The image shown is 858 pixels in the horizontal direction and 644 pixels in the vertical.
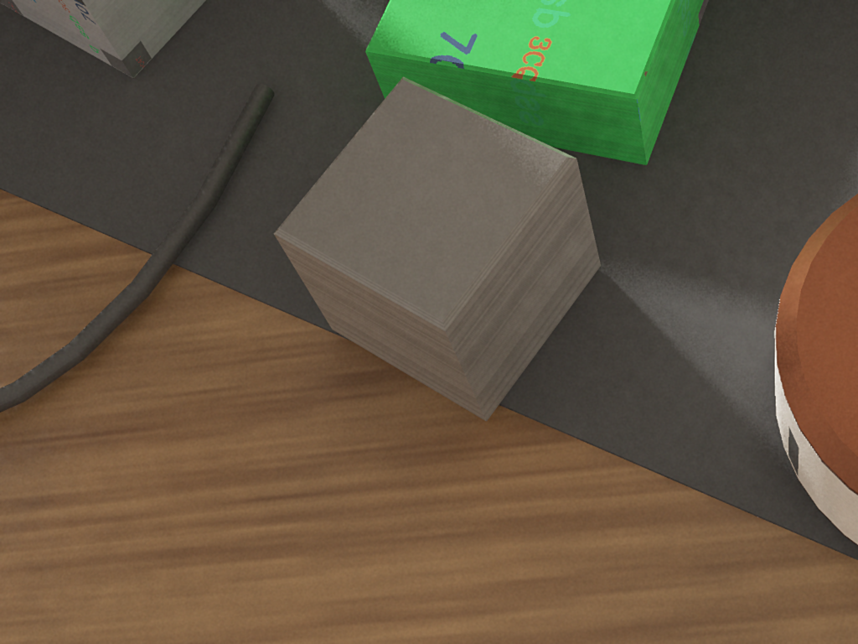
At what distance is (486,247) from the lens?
275 millimetres

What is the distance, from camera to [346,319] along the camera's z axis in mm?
312

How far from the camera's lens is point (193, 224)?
350mm

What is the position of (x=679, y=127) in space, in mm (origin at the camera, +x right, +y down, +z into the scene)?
(62, -48, 335)

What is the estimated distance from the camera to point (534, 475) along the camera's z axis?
0.302 metres

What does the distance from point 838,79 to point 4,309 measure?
0.724 feet

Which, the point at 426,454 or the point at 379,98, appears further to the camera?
the point at 379,98

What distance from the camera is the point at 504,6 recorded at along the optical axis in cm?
32.9

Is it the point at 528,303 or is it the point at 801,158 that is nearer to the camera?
the point at 528,303

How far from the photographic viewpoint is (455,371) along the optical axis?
28.9 cm

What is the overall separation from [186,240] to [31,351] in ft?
0.161

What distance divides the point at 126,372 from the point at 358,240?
88 millimetres

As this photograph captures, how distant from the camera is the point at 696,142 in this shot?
33.2 cm

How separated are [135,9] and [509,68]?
0.115 m

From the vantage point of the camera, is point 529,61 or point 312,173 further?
point 312,173

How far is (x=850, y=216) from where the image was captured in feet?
0.898

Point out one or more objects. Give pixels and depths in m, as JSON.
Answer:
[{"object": "block", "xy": [445, 244], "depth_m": 0.278}]

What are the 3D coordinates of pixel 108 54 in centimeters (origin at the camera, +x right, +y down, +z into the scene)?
(-9.0, -7.5, 38.0)
